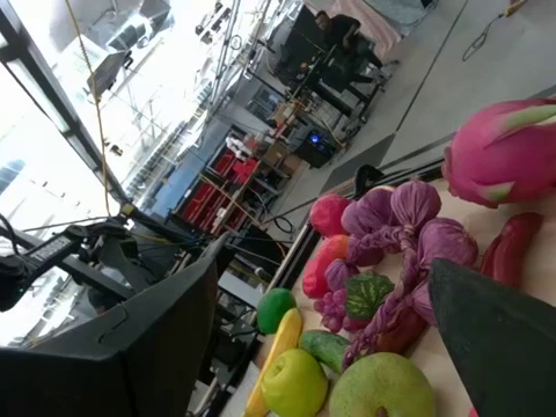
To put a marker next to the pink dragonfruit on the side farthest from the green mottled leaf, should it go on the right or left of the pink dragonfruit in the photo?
right

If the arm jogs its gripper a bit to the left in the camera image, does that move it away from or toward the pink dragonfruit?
away from

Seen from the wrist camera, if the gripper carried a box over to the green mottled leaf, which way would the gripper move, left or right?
right

